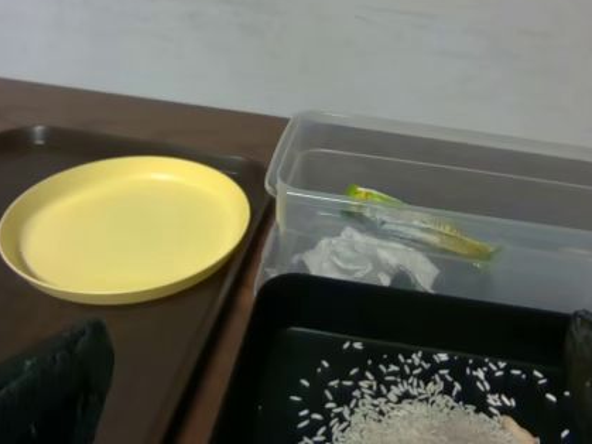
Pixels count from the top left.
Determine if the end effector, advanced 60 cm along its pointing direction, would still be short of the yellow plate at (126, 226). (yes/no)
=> No
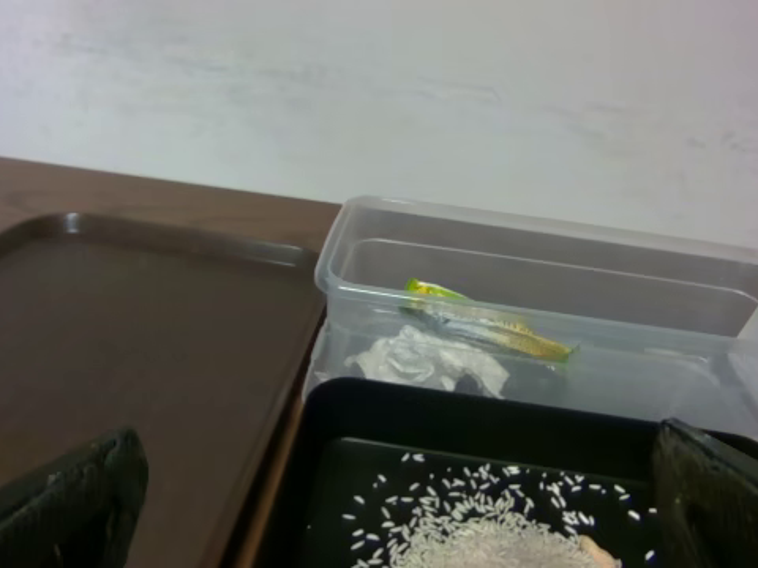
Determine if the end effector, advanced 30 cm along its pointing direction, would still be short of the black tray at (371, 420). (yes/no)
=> No
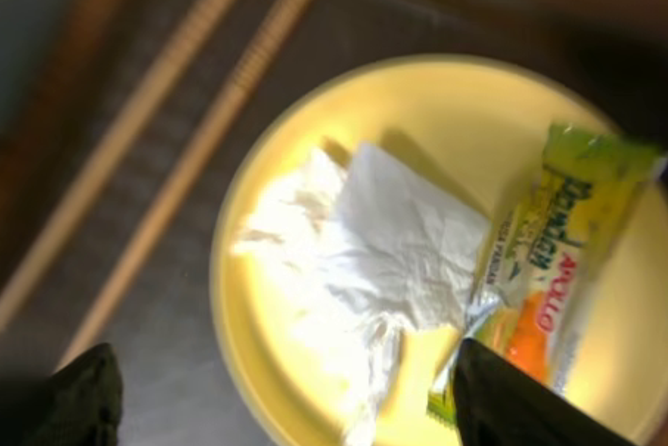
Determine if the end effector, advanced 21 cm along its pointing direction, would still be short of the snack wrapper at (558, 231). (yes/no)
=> No
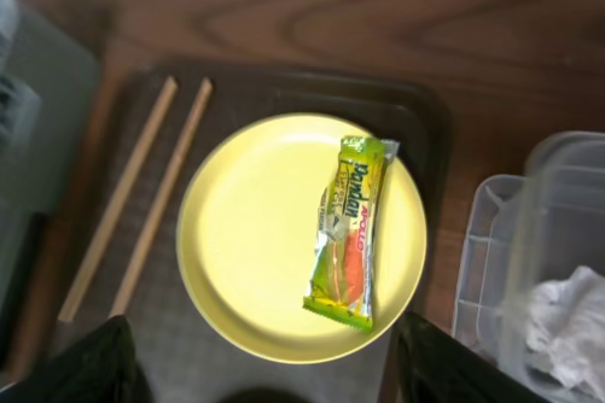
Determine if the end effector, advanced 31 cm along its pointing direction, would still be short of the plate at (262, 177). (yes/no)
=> No
